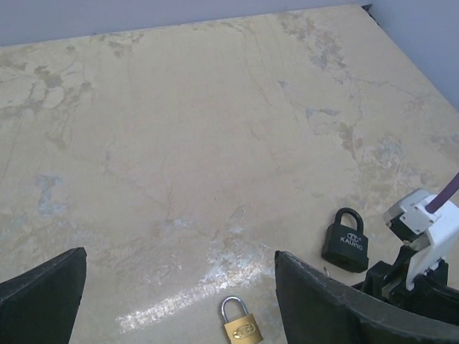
**What lateral offset separates the brass padlock at (241, 323) from the gripper's fingertips?**
right by 57 mm

**How far forward is the black padlock at (345, 240), measured from the fingertips along where the gripper points?**
167 mm

**Should the end effector go left or right so it's aligned with the black padlock at (345, 240)?**
right

**Range to the brass padlock at (241, 323)?**
369 mm

